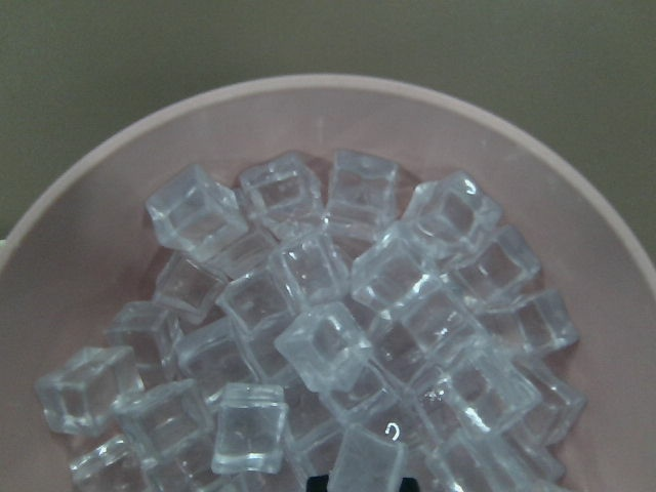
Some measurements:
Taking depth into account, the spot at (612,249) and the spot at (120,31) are 22.6cm apart.
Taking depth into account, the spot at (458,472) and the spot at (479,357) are 3.8cm apart.
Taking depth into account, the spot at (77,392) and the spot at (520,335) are 14.6cm apart.
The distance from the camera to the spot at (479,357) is 16.0cm.
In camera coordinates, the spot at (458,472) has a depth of 15.8cm.
